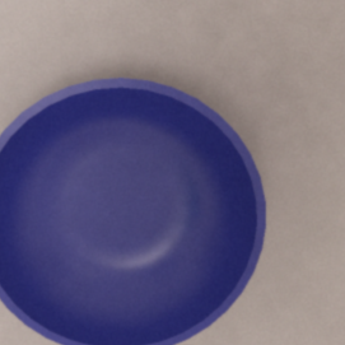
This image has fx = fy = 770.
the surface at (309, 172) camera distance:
28cm
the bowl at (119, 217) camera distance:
28cm
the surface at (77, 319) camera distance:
27cm
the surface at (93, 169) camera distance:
27cm
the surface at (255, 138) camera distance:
28cm
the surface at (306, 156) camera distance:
28cm
